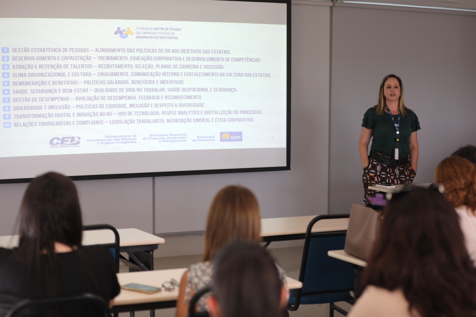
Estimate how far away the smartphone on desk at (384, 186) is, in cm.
413.7
